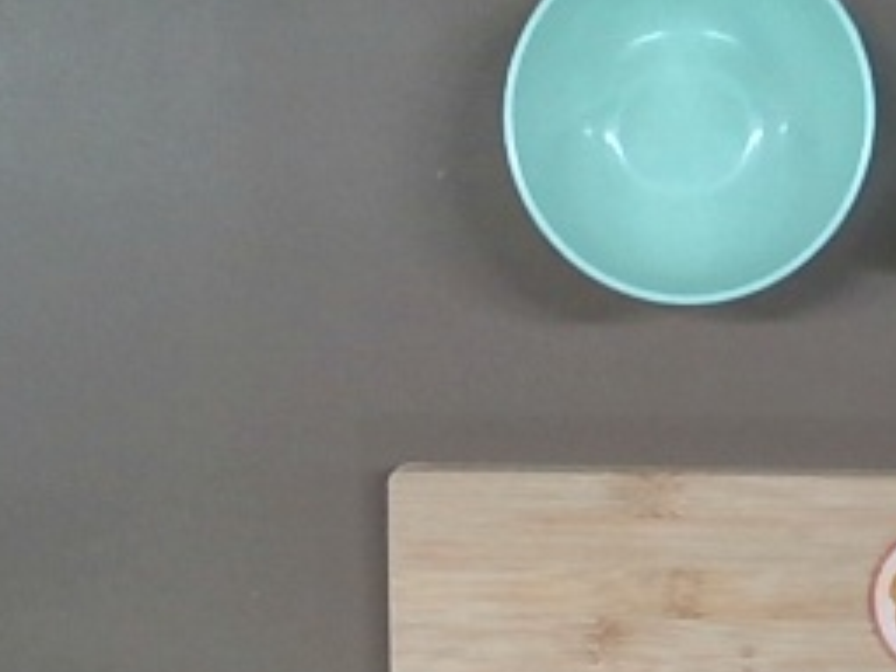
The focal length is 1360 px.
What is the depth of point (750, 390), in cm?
50.5
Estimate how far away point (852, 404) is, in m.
0.51
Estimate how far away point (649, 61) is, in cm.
47.0
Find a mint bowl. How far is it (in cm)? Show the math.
Pixel: (687, 85)
Endpoints: (505, 113), (873, 113)
Size in the image = 873 - 505 = 368 px
Actual size ~ 12.0 cm
Distance = focal length * actual size / size in the image = 1360 * 12.0 / 368 = 44.3 cm
